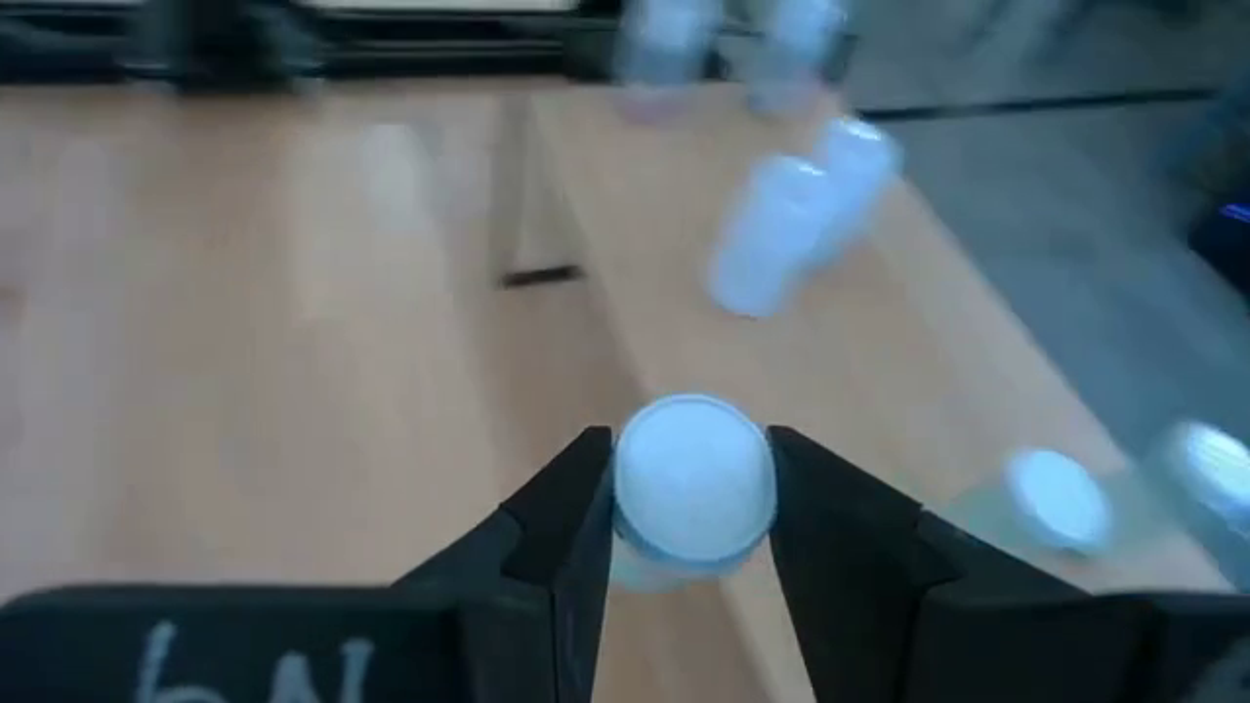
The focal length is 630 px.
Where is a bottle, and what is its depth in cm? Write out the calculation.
Location: (762, 260)
Edge pixels: (742, 313), (800, 160)
Apparent span = sqrt((800 - 742)^2 + (313 - 160)^2) = 164 px
Physical span: about 6.6 cm
Distance from the camera = focal length * physical span / apparent span = 630 * 6.6 / 164 = 25.4 cm
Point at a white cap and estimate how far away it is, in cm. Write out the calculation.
Location: (696, 479)
Edge pixels: (695, 395), (695, 561)
Apparent span = 561 - 395 = 166 px
Physical span: about 2.6 cm
Distance from the camera = focal length * physical span / apparent span = 630 * 2.6 / 166 = 9.9 cm
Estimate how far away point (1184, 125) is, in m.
2.614
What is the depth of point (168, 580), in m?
0.300
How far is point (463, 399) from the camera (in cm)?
38.6
